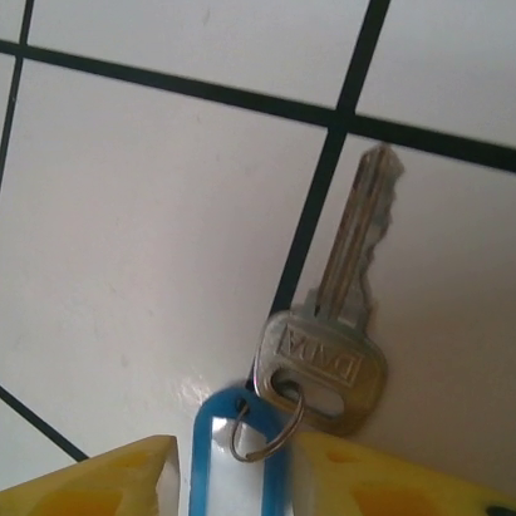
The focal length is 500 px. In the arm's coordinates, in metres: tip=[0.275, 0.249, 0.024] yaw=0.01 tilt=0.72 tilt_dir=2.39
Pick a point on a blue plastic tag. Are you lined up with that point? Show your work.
Blue plastic tag: at (240, 511)
Where the gripper would land if lowered straight down: (261, 443)
Error right in the picture ≈ -0.007 m
Error up in the picture ≈ -0.017 m
Picture right, in the arm's axes = (cos(yaw), sin(yaw)) = (cos(0.01), sin(0.01)) = (1.000, 0.010)
Picture up, in the arm's axes = (-sin(yaw), cos(yaw)) = (-0.010, 1.000)
Move = error right × picture right + error up × picture up = -0.007 × (1.000, 0.010) + (-0.017) × (-0.010, 1.000) = (-0.007, -0.017) m
Goal = tip + move = (0.275, 0.249) + (-0.007, -0.017) = (0.268, 0.232) m
Distance to move = √((-0.007)² + (-0.017)²) = 0.018 m
Lined up (within 0.02 m)? 0.018 < 0.02, so yes
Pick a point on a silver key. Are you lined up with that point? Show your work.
Silver key: at (332, 348)
Where the gripper would land if lowered straight down: (261, 443)
Error right in the picture ≈ 0.015 m
Error up in the picture ≈ 0.020 m
Picture right, in the arm's axes = (cos(yaw), sin(yaw)) = (cos(0.01), sin(0.01)) = (1.000, 0.010)
Picture up, in the arm's axes = (-sin(yaw), cos(yaw)) = (-0.010, 1.000)
Move = error right × picture right + error up × picture up = 0.015 × (1.000, 0.010) + 0.020 × (-0.010, 1.000) = (0.015, 0.020) m
Goal = tip + move = (0.275, 0.249) + (0.015, 0.020) = (0.290, 0.269) m
Distance to move = √(0.015² + 0.020²) = 0.025 m
Lined up (within 0.02 m)? 0.025 ≥ 0.02, so no
